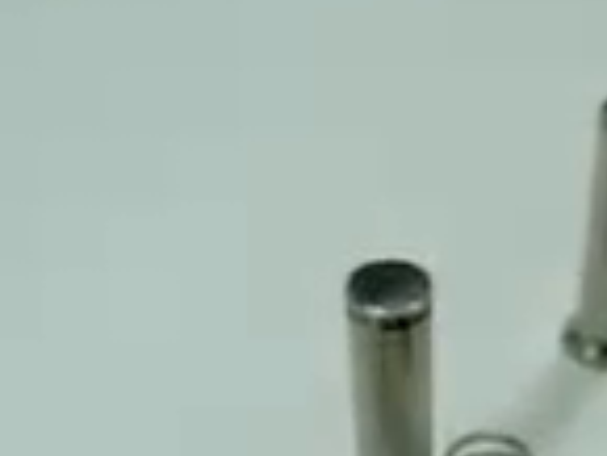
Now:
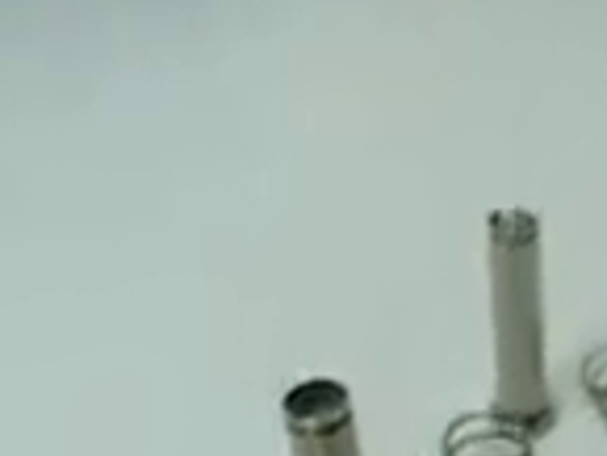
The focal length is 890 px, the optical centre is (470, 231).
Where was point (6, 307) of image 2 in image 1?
[26, 161]
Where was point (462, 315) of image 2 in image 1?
[535, 226]
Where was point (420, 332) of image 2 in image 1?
[487, 238]
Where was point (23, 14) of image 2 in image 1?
out of view
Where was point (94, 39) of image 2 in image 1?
out of view
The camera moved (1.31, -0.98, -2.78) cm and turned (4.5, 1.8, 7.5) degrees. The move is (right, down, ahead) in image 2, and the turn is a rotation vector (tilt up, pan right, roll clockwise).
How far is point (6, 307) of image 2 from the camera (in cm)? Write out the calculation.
Same point in image 1: (26, 161)
Lens distortion: too large to triangulate
Estimated depth ~ 28.2 cm
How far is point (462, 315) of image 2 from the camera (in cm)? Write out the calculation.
Same point in image 1: (535, 226)
Lens distortion: small
Corrected for the turn = (535, 226) rotated by (-4.5, -1.8, -7.5) degrees = (510, 289)
Parallax in x = 510 - 462 = 48 px
Pixels from centre = 510 - 470 = 40 px
Depth = (focal length * move right - pixels from centre * move ahead) / parallax = (890 * 1.31 - 40 * (-2.78)) / 48 = (1165.9 - (-111.2)) / 48 = 1277.1 / 48 = 26.6 cm
